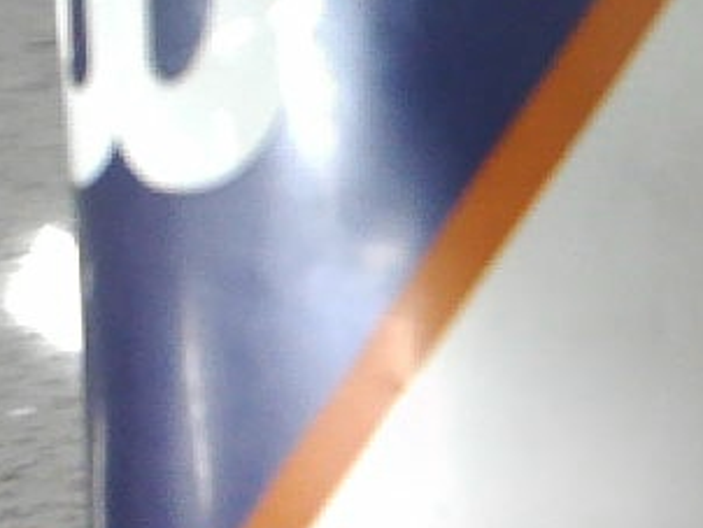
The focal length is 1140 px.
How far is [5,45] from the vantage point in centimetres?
22.1

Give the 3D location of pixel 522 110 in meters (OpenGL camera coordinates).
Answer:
(0.011, 0.010, -0.073)

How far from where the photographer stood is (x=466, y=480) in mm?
75

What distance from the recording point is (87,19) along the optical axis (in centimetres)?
8.8

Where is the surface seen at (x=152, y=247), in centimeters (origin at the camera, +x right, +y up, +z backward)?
(-1.4, 0.1, -8.3)

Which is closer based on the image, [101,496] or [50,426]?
[101,496]

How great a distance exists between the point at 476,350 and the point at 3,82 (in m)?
0.167

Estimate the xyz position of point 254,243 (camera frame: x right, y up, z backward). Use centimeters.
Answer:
(-0.6, 0.1, -7.8)

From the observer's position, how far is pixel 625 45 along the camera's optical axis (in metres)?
0.073

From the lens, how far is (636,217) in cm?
7.4

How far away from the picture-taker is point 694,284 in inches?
2.96

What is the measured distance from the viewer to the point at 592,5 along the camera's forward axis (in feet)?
0.237

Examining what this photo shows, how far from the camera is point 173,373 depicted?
8.2 centimetres

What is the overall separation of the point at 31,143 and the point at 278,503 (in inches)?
6.13

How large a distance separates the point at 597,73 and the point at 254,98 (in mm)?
22

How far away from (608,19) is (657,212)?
0.042 feet

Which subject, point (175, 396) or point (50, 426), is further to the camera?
point (50, 426)

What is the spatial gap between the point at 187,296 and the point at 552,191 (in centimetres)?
2.6

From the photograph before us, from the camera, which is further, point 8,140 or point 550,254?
point 8,140

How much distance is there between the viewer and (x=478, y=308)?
7.4cm
